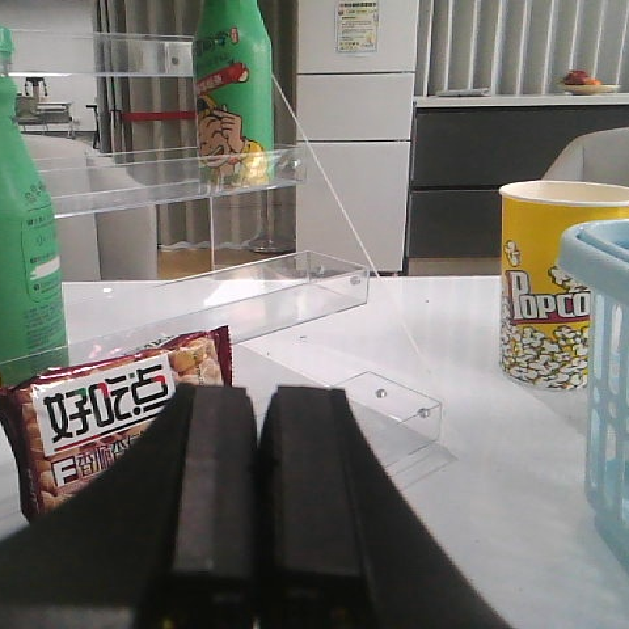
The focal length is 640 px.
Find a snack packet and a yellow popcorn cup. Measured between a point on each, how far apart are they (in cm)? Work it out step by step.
Snack packet: pixel (70, 419), depth ≈ 35.5 cm
Yellow popcorn cup: pixel (544, 308), depth ≈ 55.3 cm
Gap across the image ≈ 35.2 cm
Depth gap = 55.3 − 35.5 = 19.8 cm
Total distance = √(gap across the image² + depth gap²) = √(35.2² + 19.8²) = 40.4 cm
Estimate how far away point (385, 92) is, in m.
3.15
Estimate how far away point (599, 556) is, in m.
0.37
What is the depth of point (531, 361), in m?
0.57
